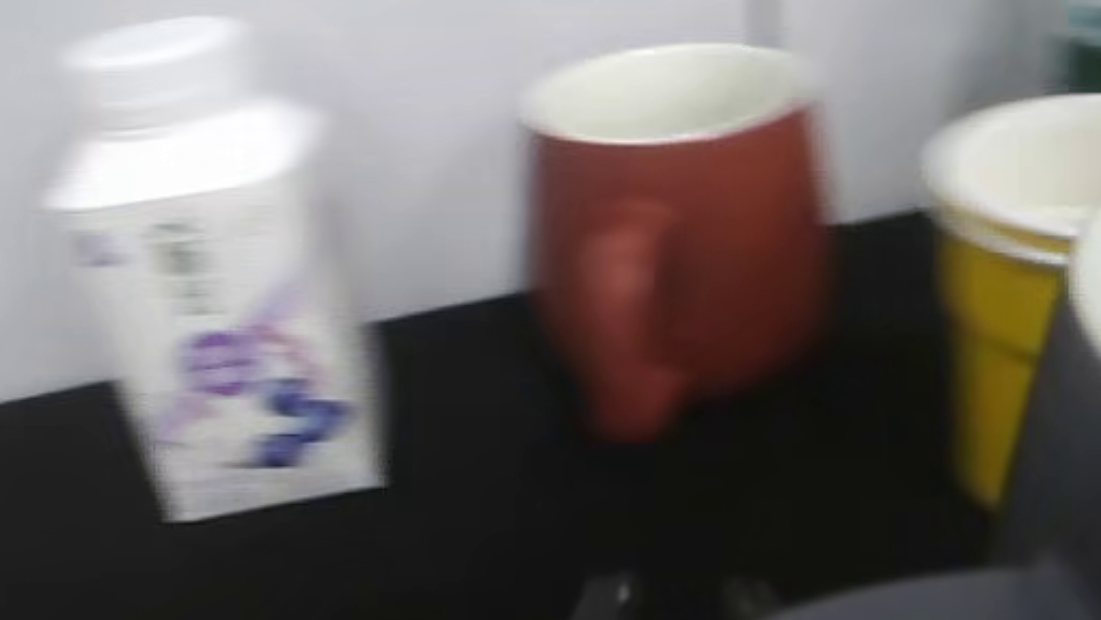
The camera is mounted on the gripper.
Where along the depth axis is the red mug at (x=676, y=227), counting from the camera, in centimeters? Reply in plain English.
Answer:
The red mug at (x=676, y=227) lies at roughly 26.2 centimeters from the camera.
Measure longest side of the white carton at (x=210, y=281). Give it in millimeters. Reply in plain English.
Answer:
The maximum extent of the white carton at (x=210, y=281) is roughly 124 millimeters.
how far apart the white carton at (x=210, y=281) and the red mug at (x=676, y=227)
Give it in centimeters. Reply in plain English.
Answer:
The segment joining the white carton at (x=210, y=281) and the red mug at (x=676, y=227) has a length of 11.1 centimeters.
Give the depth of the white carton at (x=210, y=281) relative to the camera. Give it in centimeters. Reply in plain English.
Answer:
The white carton at (x=210, y=281) lies at roughly 25.1 centimeters from the camera.
